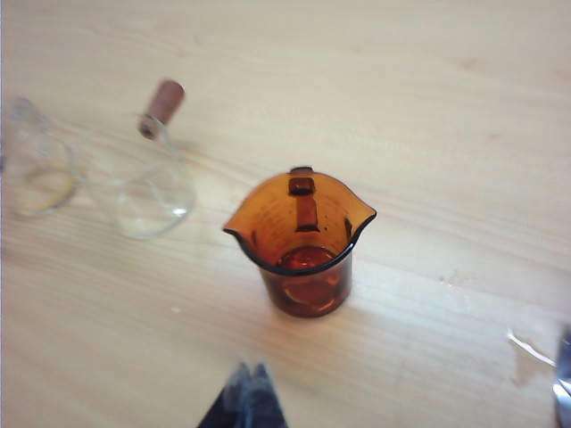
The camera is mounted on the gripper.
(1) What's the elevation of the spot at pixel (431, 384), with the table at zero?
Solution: roughly 0 mm
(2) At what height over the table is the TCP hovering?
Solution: roughly 118 mm
